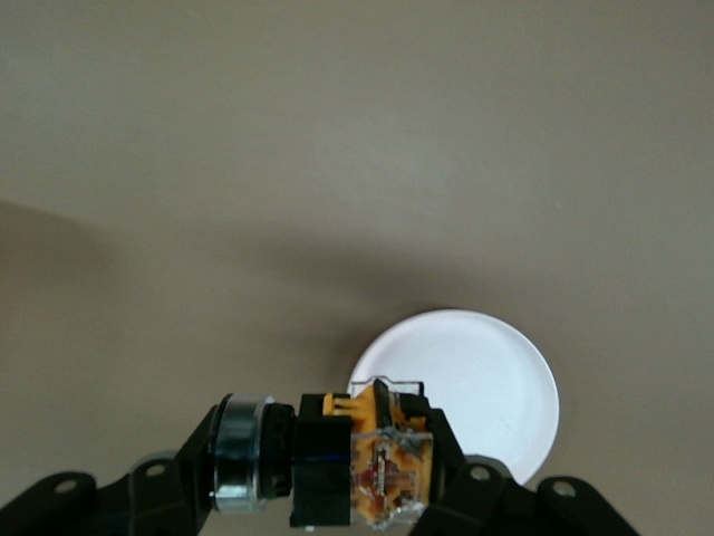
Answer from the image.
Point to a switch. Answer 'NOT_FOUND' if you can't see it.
(374, 469)
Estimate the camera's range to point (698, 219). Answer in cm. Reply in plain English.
Roughly 35.8 cm from the viewpoint.
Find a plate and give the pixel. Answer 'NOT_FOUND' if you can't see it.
(480, 380)
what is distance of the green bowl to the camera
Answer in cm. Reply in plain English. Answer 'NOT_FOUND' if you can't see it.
NOT_FOUND
